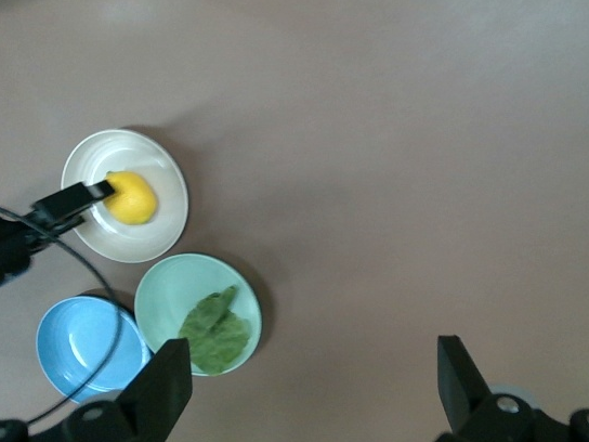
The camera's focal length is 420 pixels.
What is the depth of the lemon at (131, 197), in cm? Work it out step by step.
Physical size ~ 7.8 cm
Endpoints: (131, 171), (131, 224)
Size in pixels = 224 - 171 = 53 px
Distance = focal length * physical size / size in pixels = 420 * 7.8 / 53 = 61.8 cm
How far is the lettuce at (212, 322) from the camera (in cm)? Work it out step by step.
Physical size ~ 10.6 cm
Endpoints: (202, 299), (232, 364)
Size in pixels = sqrt((232 - 202)**2 + (364 - 299)**2) = 72 px
Distance = focal length * physical size / size in pixels = 420 * 10.6 / 72 = 61.8 cm
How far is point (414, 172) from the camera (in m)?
0.566
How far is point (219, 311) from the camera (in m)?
0.609
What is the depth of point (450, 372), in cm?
12.7
